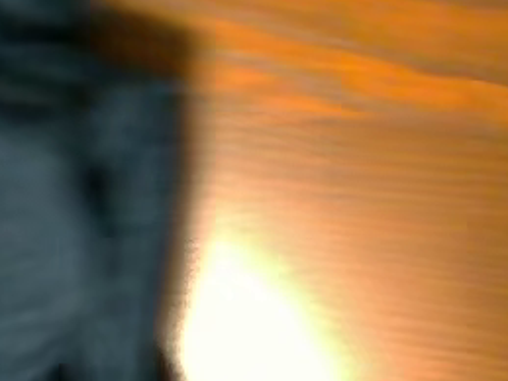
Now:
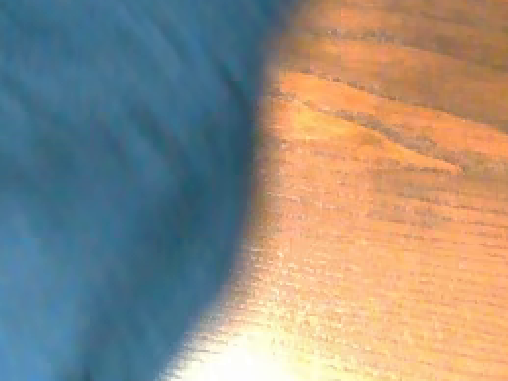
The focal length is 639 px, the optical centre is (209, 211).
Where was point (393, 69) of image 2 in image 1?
[290, 4]
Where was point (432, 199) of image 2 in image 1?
[337, 154]
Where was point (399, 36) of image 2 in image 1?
out of view
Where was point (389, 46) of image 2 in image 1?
out of view
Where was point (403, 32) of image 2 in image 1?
out of view
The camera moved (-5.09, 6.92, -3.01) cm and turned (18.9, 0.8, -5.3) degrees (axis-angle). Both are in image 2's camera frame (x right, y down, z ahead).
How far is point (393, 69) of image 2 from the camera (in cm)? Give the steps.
Same point in image 1: (290, 4)
Lens distortion: small
Corrected for the turn = (290, 4) rotated by (-18.9, -0.8, 5.3) degrees = (286, 229)
Shift in y = 229 - 69 = 160 px
Pixels from centre = 229 - 211 = 18 px
Depth = (focal length * move down - pixels from centre * move ahead) / shift = (639 * 6.92 - 18 * (-3.01)) / 160 = (4421.88 - (-54.18)) / 160 = 4476.06 / 160 = 28.0 cm
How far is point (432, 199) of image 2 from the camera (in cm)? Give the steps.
Same point in image 1: (337, 154)
Lens distortion: small
Corrected for the turn = (337, 154) rotated by (-18.9, -0.8, 5.3) degrees = (326, 380)
Shift in y = 380 - 199 = 181 px
Pixels from centre = 380 - 211 = 169 px
Depth = (focal length * move down - pixels from centre * move ahead) / shift = (639 * 6.92 - 169 * (-3.01)) / 181 = (4421.88 - (-508.69)) / 181 = 4930.57 / 181 = 27.2 cm
